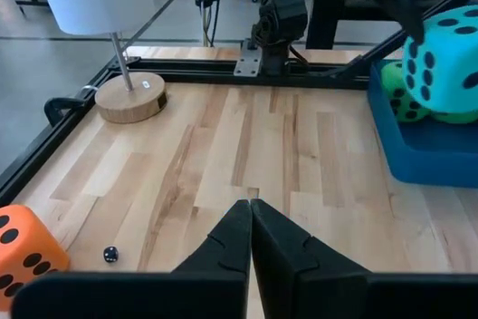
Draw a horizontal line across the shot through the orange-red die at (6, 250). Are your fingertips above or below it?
Above.
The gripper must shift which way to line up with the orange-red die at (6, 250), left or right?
Left.
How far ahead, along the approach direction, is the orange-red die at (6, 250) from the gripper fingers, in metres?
0.139 m.
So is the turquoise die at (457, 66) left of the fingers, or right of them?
Right.
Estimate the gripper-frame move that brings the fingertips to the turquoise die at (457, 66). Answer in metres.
Right by 0.202 m, up by 0.044 m, forward by 0.181 m.
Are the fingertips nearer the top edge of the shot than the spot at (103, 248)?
Yes.
